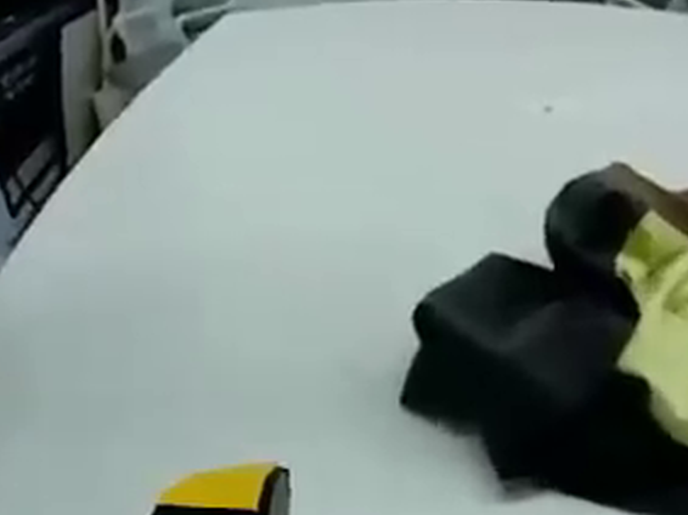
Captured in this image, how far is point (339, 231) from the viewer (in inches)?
13.27

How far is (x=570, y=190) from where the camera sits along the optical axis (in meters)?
0.25

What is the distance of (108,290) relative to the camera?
0.32 metres

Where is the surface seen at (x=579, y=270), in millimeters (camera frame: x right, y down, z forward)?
(102, 6, 208)

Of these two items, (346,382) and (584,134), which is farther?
(584,134)

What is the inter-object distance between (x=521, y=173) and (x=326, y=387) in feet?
0.75

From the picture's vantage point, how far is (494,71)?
55.7 centimetres

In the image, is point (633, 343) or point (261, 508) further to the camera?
point (633, 343)

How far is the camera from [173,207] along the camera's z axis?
38.8 centimetres

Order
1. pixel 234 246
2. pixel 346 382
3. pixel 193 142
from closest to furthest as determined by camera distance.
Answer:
pixel 346 382 < pixel 234 246 < pixel 193 142

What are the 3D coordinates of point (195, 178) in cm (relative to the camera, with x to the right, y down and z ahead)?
(-12.8, -6.2, 41.9)

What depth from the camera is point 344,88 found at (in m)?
0.54

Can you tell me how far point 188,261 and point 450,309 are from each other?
0.20 metres

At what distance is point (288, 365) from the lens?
0.840 ft

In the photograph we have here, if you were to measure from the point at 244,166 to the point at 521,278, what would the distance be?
0.27 m

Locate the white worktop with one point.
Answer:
(297,212)

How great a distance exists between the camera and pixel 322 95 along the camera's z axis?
0.53 meters

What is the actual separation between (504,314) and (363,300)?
10.2 cm
